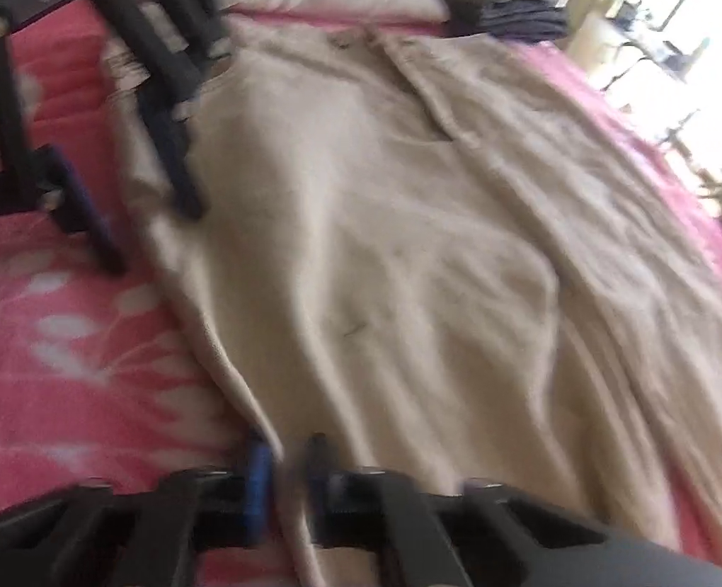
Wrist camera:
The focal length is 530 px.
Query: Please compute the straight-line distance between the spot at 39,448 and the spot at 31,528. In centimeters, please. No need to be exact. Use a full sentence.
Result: The direct distance between the spot at 39,448 and the spot at 31,528 works out to 8 cm.
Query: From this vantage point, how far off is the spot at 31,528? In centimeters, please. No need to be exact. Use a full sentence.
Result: Along the camera's viewing axis, the spot at 31,528 is 6 cm out.
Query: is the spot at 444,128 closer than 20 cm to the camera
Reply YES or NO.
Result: NO
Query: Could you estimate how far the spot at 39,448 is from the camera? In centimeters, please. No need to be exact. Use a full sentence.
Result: The estimated depth of the spot at 39,448 from the camera is 13 cm.
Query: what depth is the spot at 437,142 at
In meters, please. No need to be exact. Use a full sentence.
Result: Seen from the camera, the spot at 437,142 lies at a depth of 0.31 m.
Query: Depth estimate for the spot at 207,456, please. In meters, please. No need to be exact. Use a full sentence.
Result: From where the picture was taken, the spot at 207,456 is about 0.15 m away.
